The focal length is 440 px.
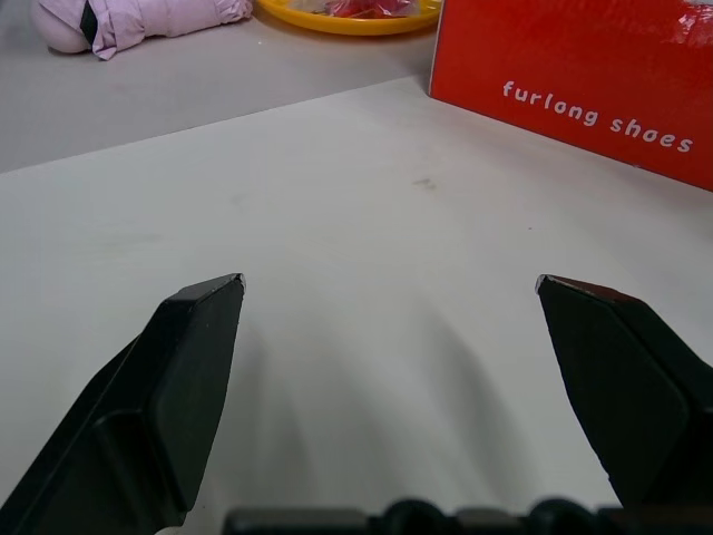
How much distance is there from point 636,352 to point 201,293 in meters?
0.077

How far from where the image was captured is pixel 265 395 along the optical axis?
0.144 metres

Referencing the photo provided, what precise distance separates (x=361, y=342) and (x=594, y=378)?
3.59 inches

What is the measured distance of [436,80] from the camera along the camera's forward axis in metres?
0.286

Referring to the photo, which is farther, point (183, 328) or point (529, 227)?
point (529, 227)

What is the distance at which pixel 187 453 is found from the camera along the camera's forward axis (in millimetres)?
69

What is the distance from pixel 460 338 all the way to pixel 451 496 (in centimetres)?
5.7

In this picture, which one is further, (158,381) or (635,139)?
(635,139)

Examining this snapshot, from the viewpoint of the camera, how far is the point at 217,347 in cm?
8.5

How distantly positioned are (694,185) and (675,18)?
9.1cm

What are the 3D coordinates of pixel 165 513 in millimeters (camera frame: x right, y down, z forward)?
(-29, 38, 67)

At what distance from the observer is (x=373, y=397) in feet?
0.479

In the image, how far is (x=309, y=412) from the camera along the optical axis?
5.55 inches

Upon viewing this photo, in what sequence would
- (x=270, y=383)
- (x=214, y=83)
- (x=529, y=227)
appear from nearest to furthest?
(x=270, y=383), (x=529, y=227), (x=214, y=83)

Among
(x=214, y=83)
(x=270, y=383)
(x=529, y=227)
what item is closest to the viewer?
(x=270, y=383)

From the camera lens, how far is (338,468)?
130 millimetres

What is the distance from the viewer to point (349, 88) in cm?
30.6

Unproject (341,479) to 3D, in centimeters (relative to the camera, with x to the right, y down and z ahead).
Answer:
(-0.4, 6.3, 12.7)

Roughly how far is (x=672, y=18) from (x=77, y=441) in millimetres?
276

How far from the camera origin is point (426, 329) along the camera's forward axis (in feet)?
0.544

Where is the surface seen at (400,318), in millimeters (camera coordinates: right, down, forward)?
(18, 20, 169)

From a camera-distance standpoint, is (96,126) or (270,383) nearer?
(270,383)
